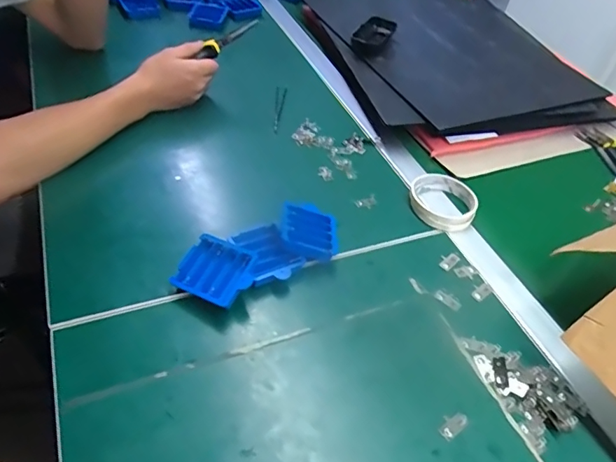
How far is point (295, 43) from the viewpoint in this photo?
0.888 metres

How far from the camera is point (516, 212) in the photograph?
2.147 feet

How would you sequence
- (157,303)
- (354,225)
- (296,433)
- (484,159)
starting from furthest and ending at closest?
1. (484,159)
2. (354,225)
3. (157,303)
4. (296,433)

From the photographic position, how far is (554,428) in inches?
17.14

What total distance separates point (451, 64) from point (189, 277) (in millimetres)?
605

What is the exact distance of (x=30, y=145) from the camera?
1.809 feet

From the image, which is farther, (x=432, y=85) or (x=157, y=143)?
(x=432, y=85)

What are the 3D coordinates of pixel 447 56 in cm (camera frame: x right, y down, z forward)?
(24.7, -30.9, 84.5)

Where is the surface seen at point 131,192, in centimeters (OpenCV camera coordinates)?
(-21.9, -4.8, 59.1)

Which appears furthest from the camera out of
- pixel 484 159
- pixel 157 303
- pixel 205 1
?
pixel 205 1

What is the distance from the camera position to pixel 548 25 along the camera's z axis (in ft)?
4.156

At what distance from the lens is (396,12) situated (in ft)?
3.113

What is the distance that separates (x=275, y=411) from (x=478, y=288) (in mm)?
268

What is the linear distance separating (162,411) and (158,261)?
16.1cm

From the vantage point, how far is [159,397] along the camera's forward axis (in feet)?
1.365

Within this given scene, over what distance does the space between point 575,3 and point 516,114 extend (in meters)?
0.696

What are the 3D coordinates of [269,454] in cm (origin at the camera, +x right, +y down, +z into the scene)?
(-3.2, 18.3, 39.0)

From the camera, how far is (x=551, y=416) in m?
0.438

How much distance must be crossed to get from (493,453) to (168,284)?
0.341 meters

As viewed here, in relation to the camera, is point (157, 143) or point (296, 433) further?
point (157, 143)

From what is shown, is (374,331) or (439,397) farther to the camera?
(374,331)

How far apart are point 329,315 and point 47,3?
82.7 centimetres

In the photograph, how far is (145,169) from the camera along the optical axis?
24.93 inches
